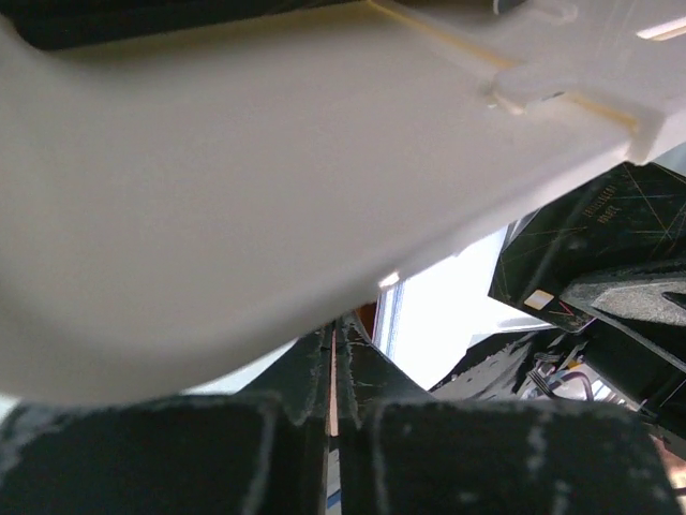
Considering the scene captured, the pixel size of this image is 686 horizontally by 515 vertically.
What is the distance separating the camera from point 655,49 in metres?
0.073

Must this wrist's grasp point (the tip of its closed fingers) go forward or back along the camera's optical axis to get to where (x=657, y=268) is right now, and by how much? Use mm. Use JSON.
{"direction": "forward", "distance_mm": 27}

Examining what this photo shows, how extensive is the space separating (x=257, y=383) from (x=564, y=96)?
0.223 ft

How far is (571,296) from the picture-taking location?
0.195 meters

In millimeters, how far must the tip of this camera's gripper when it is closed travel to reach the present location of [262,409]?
115

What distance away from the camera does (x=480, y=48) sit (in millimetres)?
72

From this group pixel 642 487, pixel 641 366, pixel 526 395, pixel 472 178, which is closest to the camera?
pixel 642 487

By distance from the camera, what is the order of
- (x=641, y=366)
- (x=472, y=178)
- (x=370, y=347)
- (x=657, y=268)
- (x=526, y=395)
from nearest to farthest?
(x=472, y=178) < (x=370, y=347) < (x=657, y=268) < (x=641, y=366) < (x=526, y=395)

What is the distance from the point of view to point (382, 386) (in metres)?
0.083

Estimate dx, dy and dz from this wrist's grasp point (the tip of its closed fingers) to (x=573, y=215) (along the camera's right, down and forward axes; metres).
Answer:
(0.091, -0.035, 0.027)

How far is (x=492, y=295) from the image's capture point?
20.3 cm

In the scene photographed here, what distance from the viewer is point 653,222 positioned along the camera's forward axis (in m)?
0.173

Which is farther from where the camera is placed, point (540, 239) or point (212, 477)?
point (540, 239)

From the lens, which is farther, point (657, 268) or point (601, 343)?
point (601, 343)

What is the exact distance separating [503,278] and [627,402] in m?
0.252

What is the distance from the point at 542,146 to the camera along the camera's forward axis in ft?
0.184

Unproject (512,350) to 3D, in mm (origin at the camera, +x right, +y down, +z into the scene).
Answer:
(116, 63, 314)

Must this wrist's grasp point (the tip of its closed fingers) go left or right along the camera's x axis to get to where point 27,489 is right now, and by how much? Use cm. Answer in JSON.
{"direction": "left", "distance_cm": 1.8}

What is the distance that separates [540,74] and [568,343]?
35.6 cm

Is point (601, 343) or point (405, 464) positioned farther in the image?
point (601, 343)

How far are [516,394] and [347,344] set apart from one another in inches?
12.14

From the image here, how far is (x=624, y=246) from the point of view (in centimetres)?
18.0

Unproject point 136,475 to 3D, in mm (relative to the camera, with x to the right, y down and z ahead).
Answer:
(-14, 15, 30)

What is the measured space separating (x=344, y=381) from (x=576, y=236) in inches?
5.32

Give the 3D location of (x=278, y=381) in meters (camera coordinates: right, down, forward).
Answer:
(-0.012, 0.023, 0.087)

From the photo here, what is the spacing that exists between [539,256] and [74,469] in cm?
18.7

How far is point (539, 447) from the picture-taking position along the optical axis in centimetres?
3.2
